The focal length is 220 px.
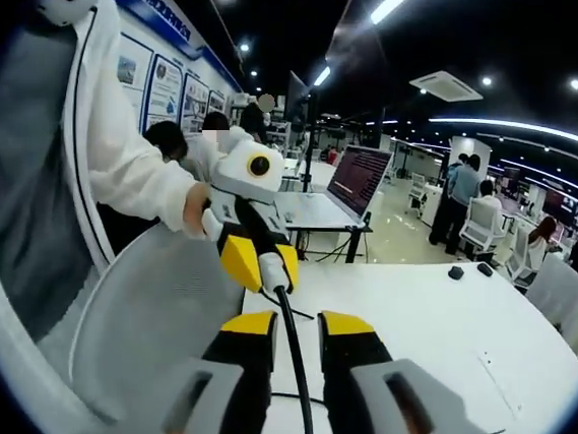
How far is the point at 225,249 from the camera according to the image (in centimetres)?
16.8

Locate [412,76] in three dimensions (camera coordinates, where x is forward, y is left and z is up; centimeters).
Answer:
(235.8, -186.5, 217.2)

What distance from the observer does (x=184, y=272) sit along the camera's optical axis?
13.27 inches

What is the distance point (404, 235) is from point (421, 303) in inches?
117.75

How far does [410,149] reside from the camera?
5.08m

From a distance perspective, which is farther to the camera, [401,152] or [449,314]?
[401,152]

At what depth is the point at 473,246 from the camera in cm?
225.5

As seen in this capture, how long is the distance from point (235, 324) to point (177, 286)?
0.28 m

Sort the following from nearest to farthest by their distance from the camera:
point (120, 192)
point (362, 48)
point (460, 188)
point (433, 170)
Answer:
point (120, 192) < point (362, 48) < point (460, 188) < point (433, 170)

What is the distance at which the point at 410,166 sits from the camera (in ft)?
16.91

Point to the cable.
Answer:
[298, 364]

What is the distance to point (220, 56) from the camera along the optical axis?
265.4 cm

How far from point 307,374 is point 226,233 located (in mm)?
318

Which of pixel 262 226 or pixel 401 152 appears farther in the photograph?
pixel 401 152

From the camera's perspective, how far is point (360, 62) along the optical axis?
19.48 inches

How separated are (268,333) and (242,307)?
44.5cm

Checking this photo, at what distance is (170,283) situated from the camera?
0.29 m

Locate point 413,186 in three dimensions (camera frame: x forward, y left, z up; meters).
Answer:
(4.164, -2.769, 0.686)
